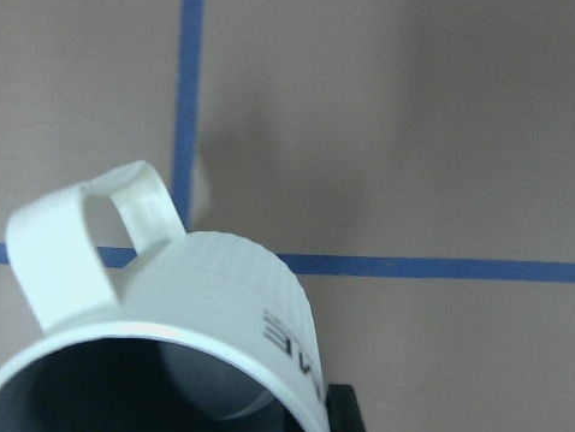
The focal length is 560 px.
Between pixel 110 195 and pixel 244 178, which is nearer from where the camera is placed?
pixel 110 195

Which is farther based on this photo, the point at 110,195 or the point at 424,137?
the point at 424,137

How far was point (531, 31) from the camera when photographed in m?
0.279

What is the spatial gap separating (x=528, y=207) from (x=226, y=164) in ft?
0.514

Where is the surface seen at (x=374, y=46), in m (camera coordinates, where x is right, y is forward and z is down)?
(0.043, 0.274, -0.083)

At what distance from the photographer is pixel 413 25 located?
0.274 meters

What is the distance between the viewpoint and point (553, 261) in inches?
11.61

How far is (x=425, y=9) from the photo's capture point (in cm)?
27.3

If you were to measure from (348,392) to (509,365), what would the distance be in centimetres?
18.3

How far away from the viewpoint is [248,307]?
0.137 metres

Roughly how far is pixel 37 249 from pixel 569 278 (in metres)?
0.268

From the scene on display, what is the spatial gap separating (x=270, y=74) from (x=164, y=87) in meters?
0.052

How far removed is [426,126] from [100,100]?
0.161 meters

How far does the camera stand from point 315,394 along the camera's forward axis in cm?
13.3

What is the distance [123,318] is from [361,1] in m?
0.209

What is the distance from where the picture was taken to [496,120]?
28.3 centimetres

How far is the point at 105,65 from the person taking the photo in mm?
264

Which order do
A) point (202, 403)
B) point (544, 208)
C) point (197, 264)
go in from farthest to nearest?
point (544, 208), point (202, 403), point (197, 264)

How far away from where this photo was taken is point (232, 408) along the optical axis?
21.3cm

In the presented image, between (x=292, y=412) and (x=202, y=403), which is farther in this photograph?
(x=202, y=403)

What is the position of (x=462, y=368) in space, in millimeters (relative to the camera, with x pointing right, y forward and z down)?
(93, 298, 81)

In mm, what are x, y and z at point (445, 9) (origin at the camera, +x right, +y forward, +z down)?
(77, 274, -101)

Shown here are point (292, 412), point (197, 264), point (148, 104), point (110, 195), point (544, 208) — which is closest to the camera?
point (292, 412)
